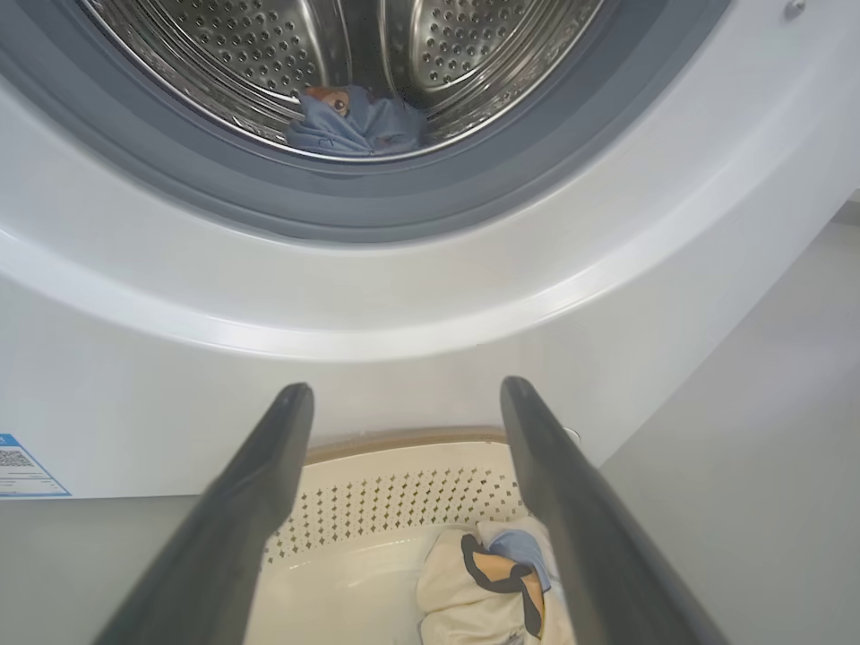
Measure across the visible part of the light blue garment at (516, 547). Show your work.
True span ≈ 4.2 cm
Edges: (498, 534), (547, 570)
Span in pixels = √((547 − 498)² + (570 − 534)²) = 61 px
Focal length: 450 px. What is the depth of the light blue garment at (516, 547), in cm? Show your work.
Distance = focal length × true span ÷ span in pixels = 450 × 4.2 ÷ 61 = 31.0 cm
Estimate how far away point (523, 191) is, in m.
0.236
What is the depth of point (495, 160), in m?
0.222
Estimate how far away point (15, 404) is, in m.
0.276
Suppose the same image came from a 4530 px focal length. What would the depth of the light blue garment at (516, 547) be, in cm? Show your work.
Distance = focal length × true span ÷ span in pixels = 4530 × 4.2 ÷ 61 = 311.9 cm
